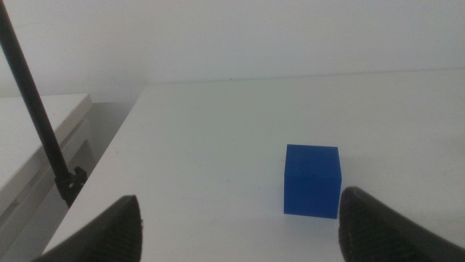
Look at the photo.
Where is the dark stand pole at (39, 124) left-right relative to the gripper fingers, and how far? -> Seen from the wrist camera, the dark stand pole at (39, 124) is offset from the fingertips by 9.8 inches to the left.
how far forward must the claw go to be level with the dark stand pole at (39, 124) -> Only counting the approach direction, the dark stand pole at (39, 124) is forward of the fingertip plane by 11.6 inches.
